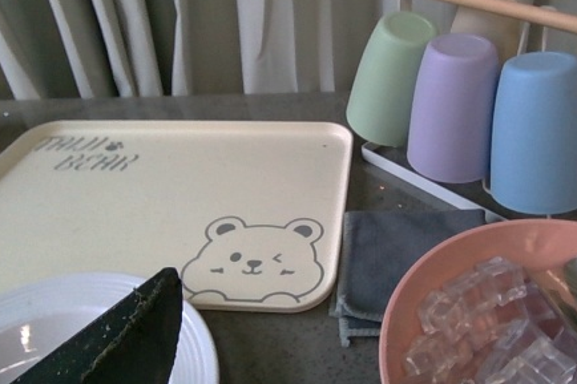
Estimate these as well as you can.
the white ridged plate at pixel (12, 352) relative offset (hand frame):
24cm to the left, 21cm down and 16cm forward
